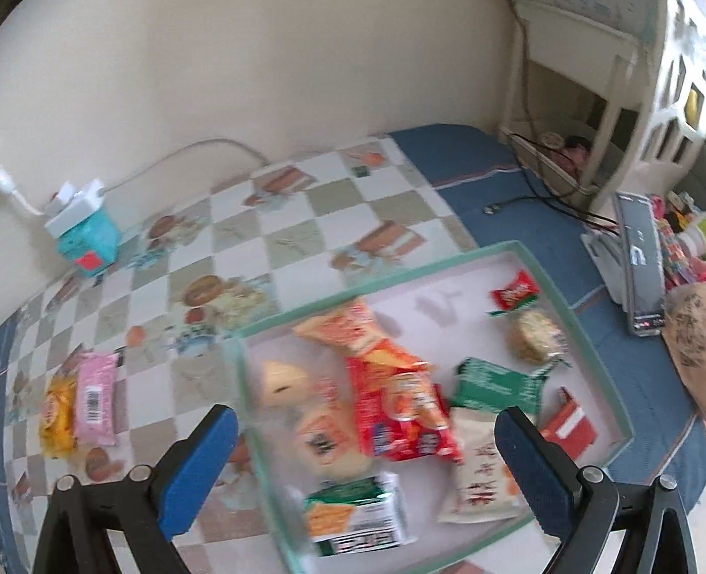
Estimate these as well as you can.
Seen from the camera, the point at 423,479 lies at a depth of one hundred ninety-eight millimetres.
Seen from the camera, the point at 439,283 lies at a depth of two hundred ninety-eight millimetres.
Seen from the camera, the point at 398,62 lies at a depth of three hundred eighty-eight millimetres.
